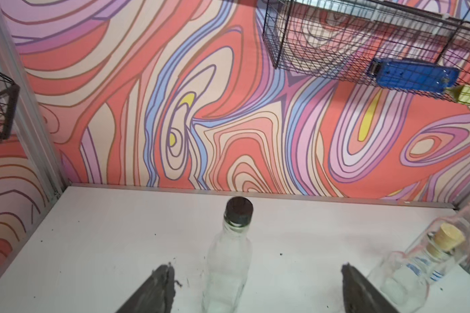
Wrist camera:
Work out how far left or right the bottle at (229, 256) is from the claw. No need to be exact. left 28 mm
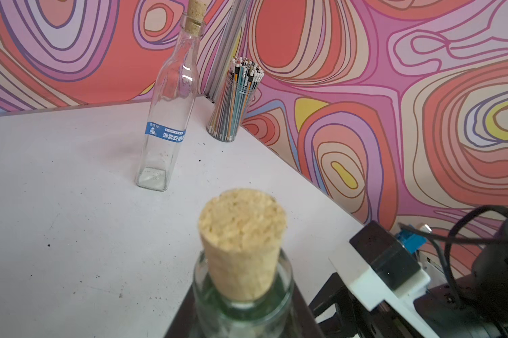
Work out how far left or right the bottle at (175, 90) is from the claw. No need to be exact. left 83 mm
